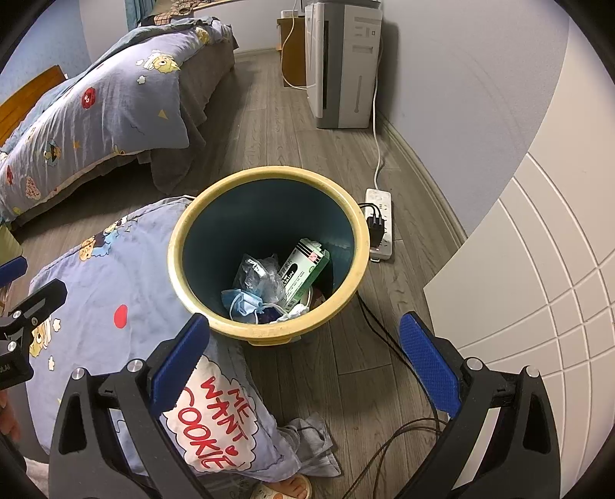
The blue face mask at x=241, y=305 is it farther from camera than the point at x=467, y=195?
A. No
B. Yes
A.
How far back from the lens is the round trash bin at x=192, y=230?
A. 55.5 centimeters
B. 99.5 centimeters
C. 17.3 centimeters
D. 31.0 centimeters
D.
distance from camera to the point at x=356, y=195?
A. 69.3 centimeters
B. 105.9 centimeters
A.
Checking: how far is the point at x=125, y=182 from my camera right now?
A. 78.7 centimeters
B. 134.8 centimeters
A.
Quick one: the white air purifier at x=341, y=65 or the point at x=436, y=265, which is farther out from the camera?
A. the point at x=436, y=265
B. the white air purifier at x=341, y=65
B.
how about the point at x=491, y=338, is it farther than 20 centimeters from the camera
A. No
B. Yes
B.
